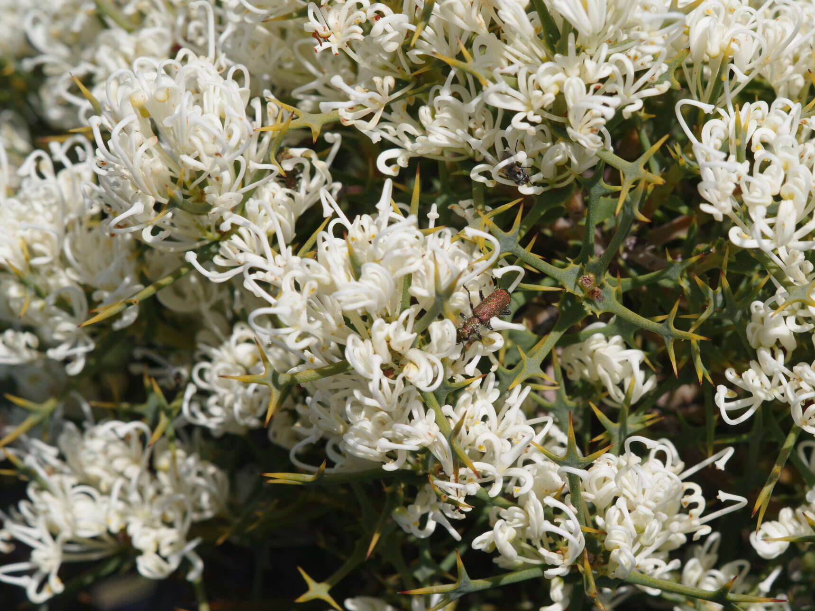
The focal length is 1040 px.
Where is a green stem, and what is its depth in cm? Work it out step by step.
Position in the image: (156, 284)
Edge pixels: (82, 325), (221, 241)
Size in the image = √((221 - 82)² + (325 - 241)²) = 162 px
Actual size ≈ 2.4 cm
Depth = focal length · actual size / size in the image = 1040 · 2.4 / 162 = 15.4 cm
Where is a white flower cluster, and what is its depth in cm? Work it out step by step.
Position in the image: (619, 512)
Edge pixels: (472, 543), (744, 498)
Size in the image = √((744 - 472)² + (543 - 498)²) = 276 px
Actual size ≈ 3.9 cm
Depth = focal length · actual size / size in the image = 1040 · 3.9 / 276 = 14.7 cm
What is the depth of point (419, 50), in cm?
14.5
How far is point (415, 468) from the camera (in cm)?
15.0
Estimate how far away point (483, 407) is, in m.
0.143
